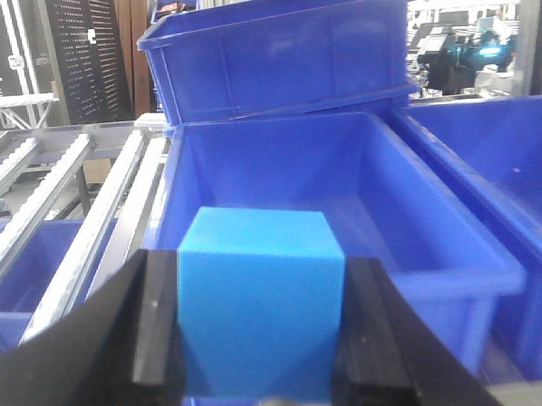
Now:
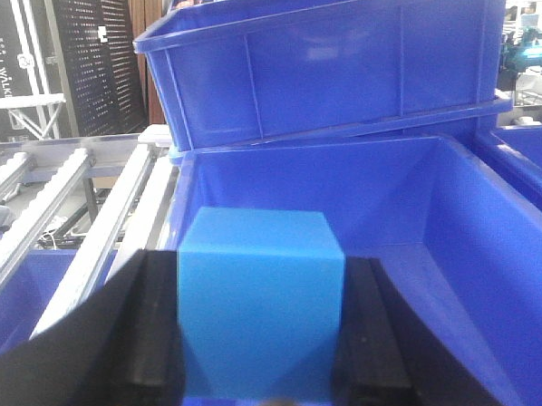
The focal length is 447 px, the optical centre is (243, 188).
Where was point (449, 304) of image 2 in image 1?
[370, 232]
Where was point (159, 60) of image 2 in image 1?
[156, 56]
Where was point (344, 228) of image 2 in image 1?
[298, 184]
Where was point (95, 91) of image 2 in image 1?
[84, 91]
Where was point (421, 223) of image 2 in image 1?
[355, 178]
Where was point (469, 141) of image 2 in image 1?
[387, 115]
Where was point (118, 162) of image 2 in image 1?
[116, 146]
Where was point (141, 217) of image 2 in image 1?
[141, 182]
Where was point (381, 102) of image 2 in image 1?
[322, 87]
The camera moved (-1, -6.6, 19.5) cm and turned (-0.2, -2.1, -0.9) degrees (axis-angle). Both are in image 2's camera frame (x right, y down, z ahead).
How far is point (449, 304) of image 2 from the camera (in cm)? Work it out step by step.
Match in image 1: (370, 232)
Lens distortion: small
Without the rotation = (370, 232) rotated by (0.2, 2.1, 0.9) degrees = (387, 233)
Shift in y = 233 - 304 = -71 px
Pixels from centre = 233 - 188 = 45 px
Depth = (focal length * move down - pixels from centre * move ahead) / shift = (447 * (-6.6) - 45 * 19.5) / (-71) = (-2950.2 - 877.5) / (-71) = -3827.7 / (-71) = 53.9 cm
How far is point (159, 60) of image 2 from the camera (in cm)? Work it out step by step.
Match in image 1: (156, 56)
Lens distortion: small
Without the rotation = (156, 56) rotated by (0.2, 2.1, 0.9) degrees = (175, 54)
Shift in x = 175 - 159 = 16 px
Pixels from centre = 175 - 243 = -68 px
Depth = (focal length * move right - pixels from centre * move ahead) / shift = (447 * (-1) - (-68) * 19.5) / 16 = (-447 - (-1326)) / 16 = 879 / 16 = 54.9 cm
